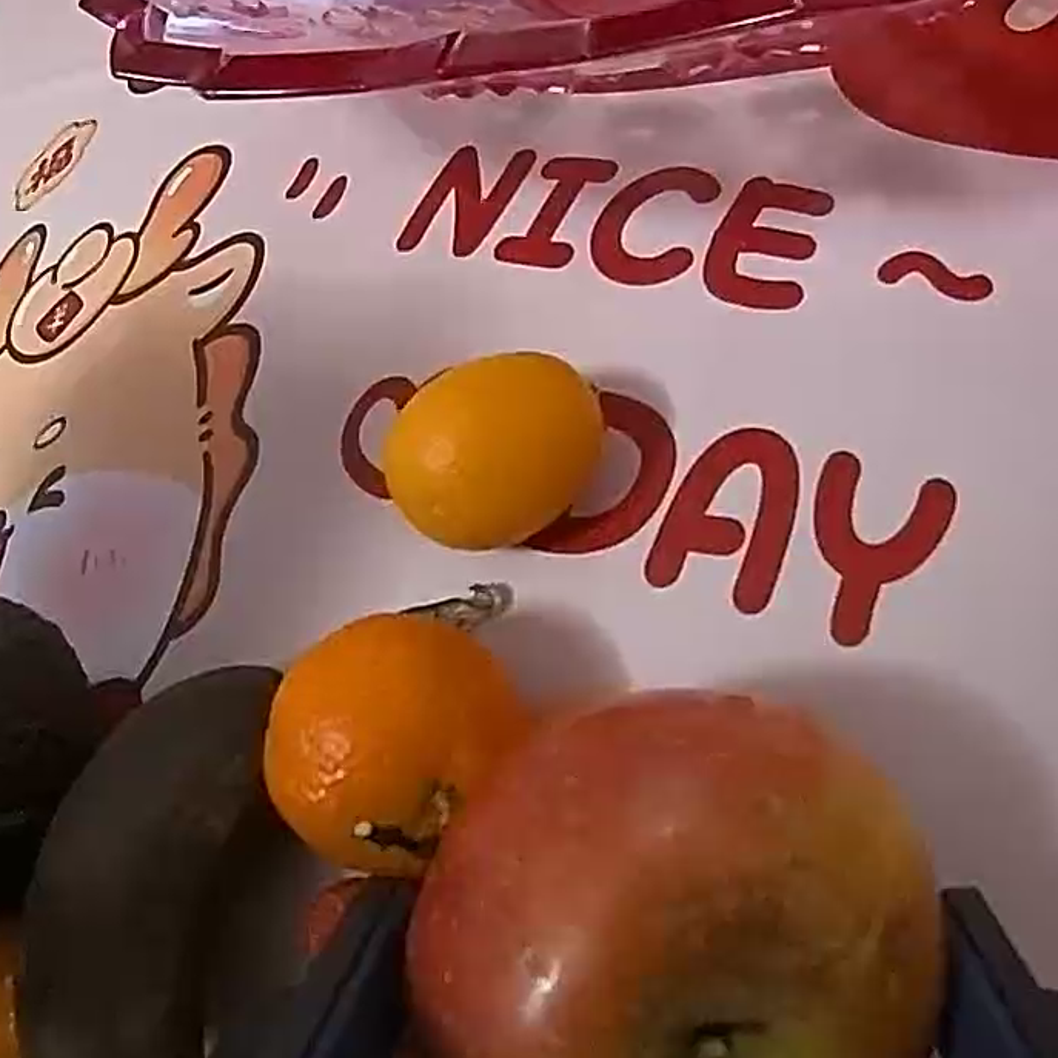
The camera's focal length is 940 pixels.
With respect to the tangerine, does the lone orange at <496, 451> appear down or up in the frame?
Up

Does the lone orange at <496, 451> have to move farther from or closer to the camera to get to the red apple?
Closer

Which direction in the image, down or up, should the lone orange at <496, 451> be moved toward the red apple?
Down

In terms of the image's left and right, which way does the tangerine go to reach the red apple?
Right

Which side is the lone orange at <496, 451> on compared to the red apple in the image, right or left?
Left

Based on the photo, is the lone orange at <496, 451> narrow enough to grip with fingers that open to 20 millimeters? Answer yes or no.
No

